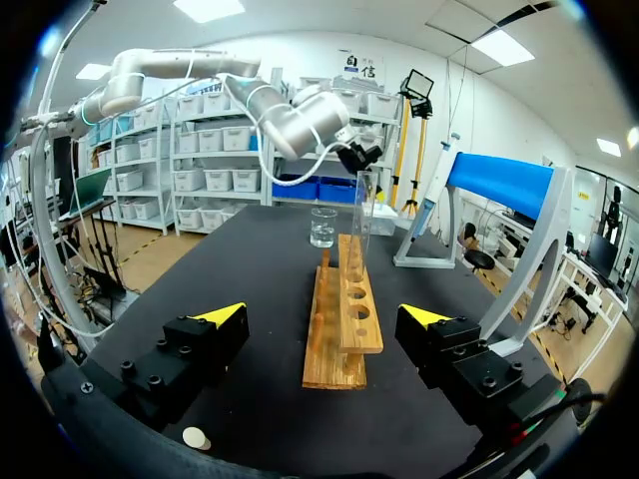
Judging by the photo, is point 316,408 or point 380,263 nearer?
point 316,408

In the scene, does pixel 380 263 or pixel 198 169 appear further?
pixel 198 169

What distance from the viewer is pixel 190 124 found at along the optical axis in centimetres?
203.0

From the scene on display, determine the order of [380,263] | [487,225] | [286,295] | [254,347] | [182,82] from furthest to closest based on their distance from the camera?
[487,225], [182,82], [380,263], [286,295], [254,347]

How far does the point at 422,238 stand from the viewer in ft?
2.050

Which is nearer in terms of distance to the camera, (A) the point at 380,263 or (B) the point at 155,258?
(A) the point at 380,263

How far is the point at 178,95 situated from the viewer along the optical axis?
1479 millimetres

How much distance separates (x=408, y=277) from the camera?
40.6cm

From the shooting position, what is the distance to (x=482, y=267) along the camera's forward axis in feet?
4.405

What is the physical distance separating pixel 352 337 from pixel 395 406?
11.0cm

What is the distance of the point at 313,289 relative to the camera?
354 mm

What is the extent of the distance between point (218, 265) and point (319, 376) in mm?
305

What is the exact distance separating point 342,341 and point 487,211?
224.9cm

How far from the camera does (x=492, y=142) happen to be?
6.749ft

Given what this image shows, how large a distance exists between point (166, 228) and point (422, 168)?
3262 mm

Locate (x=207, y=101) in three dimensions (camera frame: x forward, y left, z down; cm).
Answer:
(158.4, 118.8, -135.5)

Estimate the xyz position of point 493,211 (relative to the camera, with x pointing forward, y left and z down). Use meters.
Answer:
(1.574, -1.678, -0.230)

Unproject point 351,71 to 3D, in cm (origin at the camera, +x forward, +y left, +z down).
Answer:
(188.3, -32.3, -188.2)

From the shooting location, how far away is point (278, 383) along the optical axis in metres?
0.183

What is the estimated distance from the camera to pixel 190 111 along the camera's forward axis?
63.34 inches

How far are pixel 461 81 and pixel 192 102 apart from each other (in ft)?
10.124

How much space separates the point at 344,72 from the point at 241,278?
8.230 ft

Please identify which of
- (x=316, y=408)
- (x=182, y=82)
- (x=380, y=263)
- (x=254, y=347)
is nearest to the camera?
(x=316, y=408)
